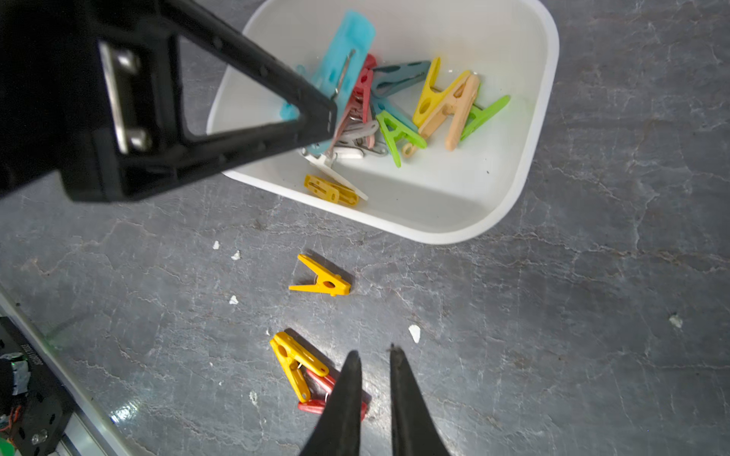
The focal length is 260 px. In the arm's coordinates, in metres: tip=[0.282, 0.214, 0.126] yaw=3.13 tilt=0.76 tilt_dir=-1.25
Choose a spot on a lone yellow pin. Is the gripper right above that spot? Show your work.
Lone yellow pin: at (321, 280)
Spot straight below the gripper: (414, 327)
Gap right in the image: about -0.076 m
Gap up in the image: about 0.033 m
Image right, in the arm's axes = (cos(yaw), sin(yaw)) = (cos(3.13), sin(3.13)) = (-1.000, 0.012)
Image up, in the arm's axes = (-sin(yaw), cos(yaw)) = (-0.012, -1.000)
Move = gap right * image right + gap up * image up = -0.076 * (-1.000, 0.012) + 0.033 * (-0.012, -1.000) = (0.076, -0.034) m
Goal = tip + move = (0.282, 0.214) + (0.076, -0.034) = (0.358, 0.180) m
Length of the move = sqrt(0.076^2 + (-0.034)^2) = 0.083 m
Lined up (within 0.02 m)? 0.083 >= 0.02, so no
